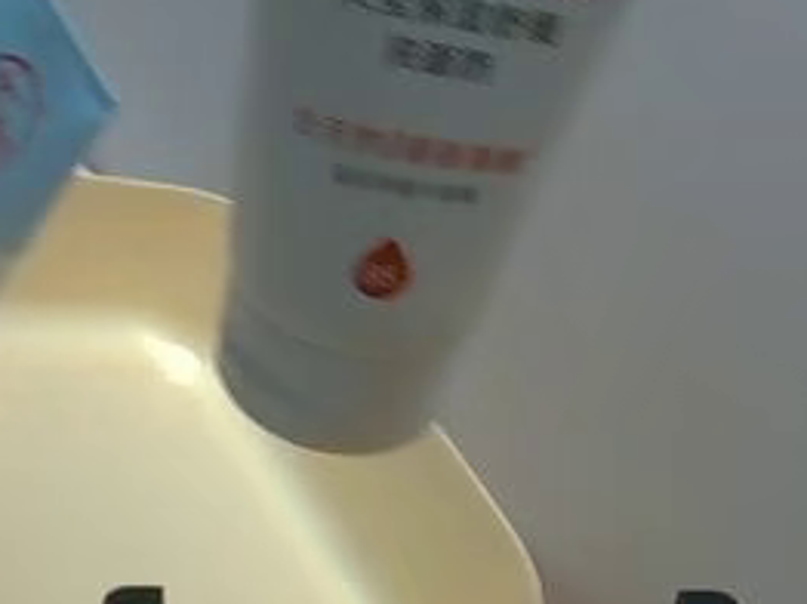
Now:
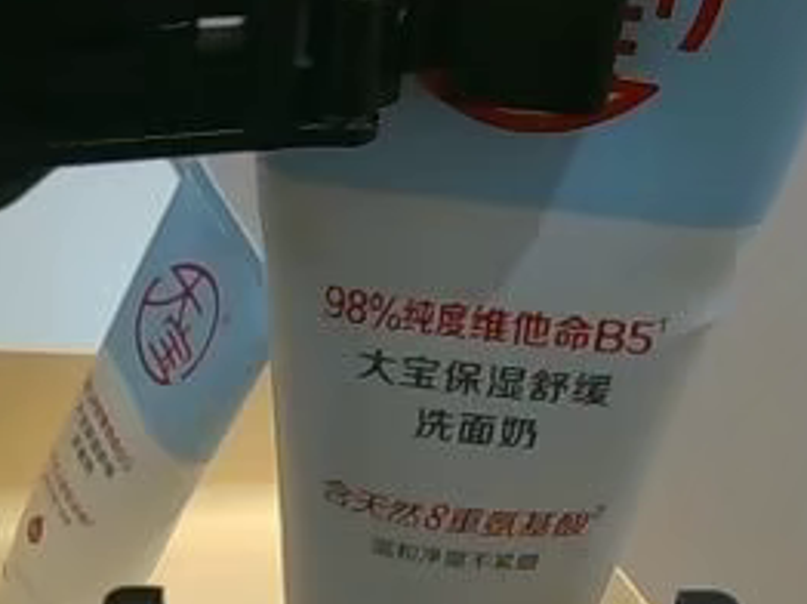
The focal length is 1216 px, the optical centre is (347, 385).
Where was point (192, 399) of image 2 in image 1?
[7, 191]
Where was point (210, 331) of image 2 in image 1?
[30, 123]
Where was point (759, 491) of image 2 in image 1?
[545, 314]
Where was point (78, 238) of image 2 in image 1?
out of view
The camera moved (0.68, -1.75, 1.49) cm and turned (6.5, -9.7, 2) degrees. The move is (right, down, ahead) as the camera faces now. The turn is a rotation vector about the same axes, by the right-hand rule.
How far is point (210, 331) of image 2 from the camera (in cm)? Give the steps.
Same point in image 1: (30, 123)
Lens distortion: small
Without the rotation = (30, 123) rotated by (-6.5, 9.7, -2) degrees = (240, 277)
Disparity in y = 277 - 331 = -54 px
Pixels from centre = 277 - 385 = -108 px
Depth = (focal length × move down - pixels from centre × move ahead) / disparity = (1216 × (-1.75) - (-108) × 1.49) / (-54) = (-2128 - (-160.92)) / (-54) = -1967.08 / (-54) = 36.4 cm
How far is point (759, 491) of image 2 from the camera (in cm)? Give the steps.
Same point in image 1: (545, 314)
Lens distortion: small
Without the rotation = (545, 314) rotated by (-6.5, 9.7, -2) degrees = (764, 441)
Disparity in y = 441 - 491 = -50 px
Pixels from centre = 441 - 385 = 56 px
Depth = (focal length × move down - pixels from centre × move ahead) / disparity = (1216 × (-1.75) - 56 × 1.49) / (-50) = (-2128 - 83.44) / (-50) = -2211.44 / (-50) = 44.2 cm
